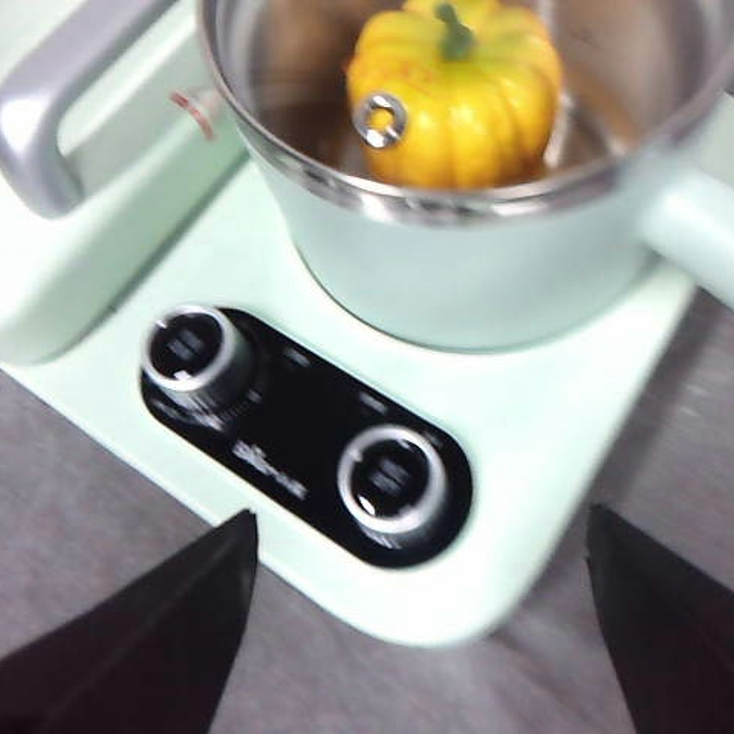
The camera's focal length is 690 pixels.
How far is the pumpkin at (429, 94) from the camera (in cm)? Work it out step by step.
Physical size ~ 7.4 cm
Edges: (347, 94), (560, 94)
Apparent size = 560 - 347 = 213 px
Distance = focal length * physical size / apparent size = 690 * 7.4 / 213 = 24.0 cm
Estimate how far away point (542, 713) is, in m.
0.251
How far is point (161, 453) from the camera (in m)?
0.245
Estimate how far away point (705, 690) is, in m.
0.080
